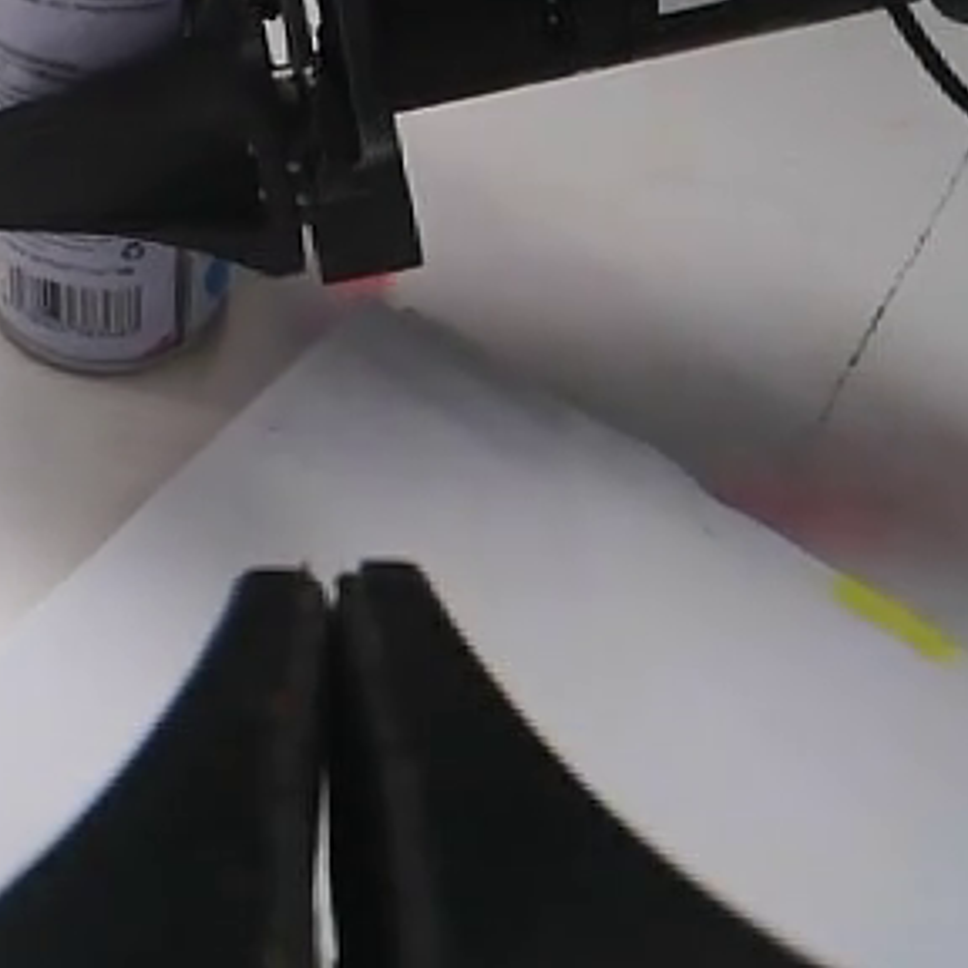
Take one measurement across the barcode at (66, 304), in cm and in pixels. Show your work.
True size ≈ 3.3 cm
Edge pixels: (5, 296), (141, 315)
Apparent size = sqrt((141 - 5)^2 + (315 - 296)^2) = 137 px
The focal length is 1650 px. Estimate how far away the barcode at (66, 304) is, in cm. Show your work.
Depth = focal length * true size / apparent size = 1650 * 3.3 / 137 = 39.7 cm
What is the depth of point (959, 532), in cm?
42.2
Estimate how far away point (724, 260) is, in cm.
48.6
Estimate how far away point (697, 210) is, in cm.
50.1
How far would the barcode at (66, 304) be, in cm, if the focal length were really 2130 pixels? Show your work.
Depth = focal length * true size / apparent size = 2130 * 3.3 / 137 = 51.3 cm
